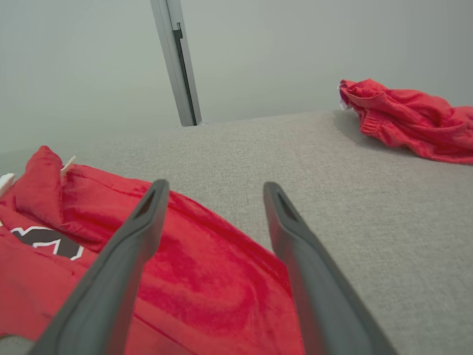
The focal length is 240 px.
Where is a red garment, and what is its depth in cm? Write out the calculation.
Position in the image: (409, 119)
Opposite edges: (412, 150), (428, 94)
Span in pixels = √((428 − 412)² + (150 − 94)²) = 58 px
Real span ≈ 6.2 cm
Distance = focal length × real span / span in pixels = 240 × 6.2 / 58 = 25.7 cm
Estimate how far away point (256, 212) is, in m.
0.21
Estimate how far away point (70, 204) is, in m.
0.20
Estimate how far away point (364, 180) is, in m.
0.23
